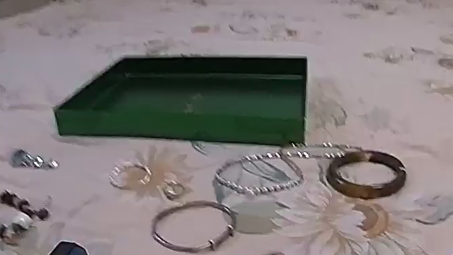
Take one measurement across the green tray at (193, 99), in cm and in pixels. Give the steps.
Real span ~ 31.4 cm
Opposite edges: (69, 98), (306, 101)
Span in pixels = sqrt((306 - 69)**2 + (101 - 98)**2) = 237 px
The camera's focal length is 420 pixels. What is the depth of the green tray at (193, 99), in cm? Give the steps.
Depth = focal length * real span / span in pixels = 420 * 31.4 / 237 = 55.6 cm
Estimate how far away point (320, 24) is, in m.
1.001
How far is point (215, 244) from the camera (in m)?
0.312
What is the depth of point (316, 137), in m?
0.467
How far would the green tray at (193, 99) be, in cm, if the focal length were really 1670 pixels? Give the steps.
Depth = focal length * real span / span in pixels = 1670 * 31.4 / 237 = 221.3 cm
